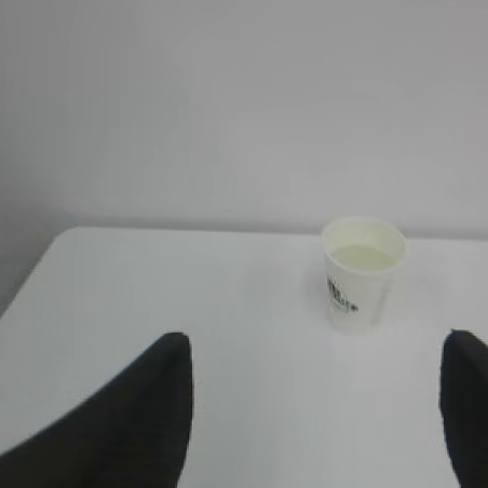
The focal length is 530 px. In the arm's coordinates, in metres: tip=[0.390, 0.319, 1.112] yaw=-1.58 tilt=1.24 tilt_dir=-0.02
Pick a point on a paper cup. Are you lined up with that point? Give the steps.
Paper cup: at (365, 249)
Spot straight below the gripper: below the image
Error right in the image ≈ 0.068 m
Error up in the image ≈ 0.348 m
Image right, in the arm's axes = (cos(yaw), sin(yaw)) = (cos(-1.58), sin(-1.58)) = (-0.009, -1.000)
Image up, in the arm's axes = (-sin(yaw), cos(yaw)) = (1.000, -0.009)
Move = error right · image right + error up · image up = 0.068 · (-0.009, -1.000) + 0.348 · (1.000, -0.009) = (0.347, -0.071) m
Goal = tip + move = (0.390, 0.319) + (0.347, -0.071) = (0.737, 0.248) m
Distance to move = √(0.347² + (-0.071)²) = 0.354 m
Lined up (within 0.02 m)? 0.354 ≥ 0.02, so no
